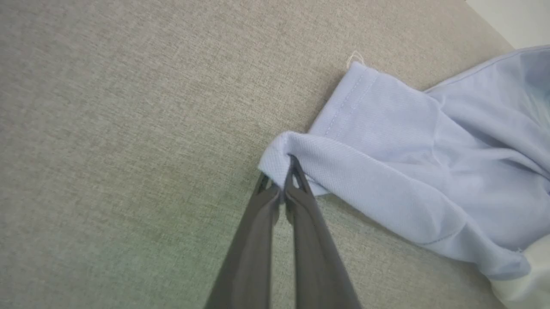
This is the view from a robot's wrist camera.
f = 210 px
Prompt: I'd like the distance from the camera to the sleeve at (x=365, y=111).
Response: Its depth is about 13.9 centimetres.

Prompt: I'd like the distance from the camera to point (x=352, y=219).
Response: Its depth is about 13.6 centimetres.

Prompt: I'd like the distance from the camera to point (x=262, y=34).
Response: Its depth is about 14.0 centimetres.

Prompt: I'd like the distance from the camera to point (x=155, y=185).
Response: Its depth is about 10.5 centimetres.

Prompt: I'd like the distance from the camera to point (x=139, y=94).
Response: Its depth is about 11.0 centimetres.

